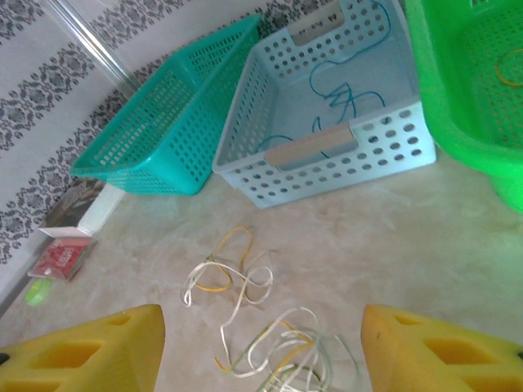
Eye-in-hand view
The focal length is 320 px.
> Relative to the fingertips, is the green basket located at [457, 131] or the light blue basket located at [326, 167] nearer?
The green basket.
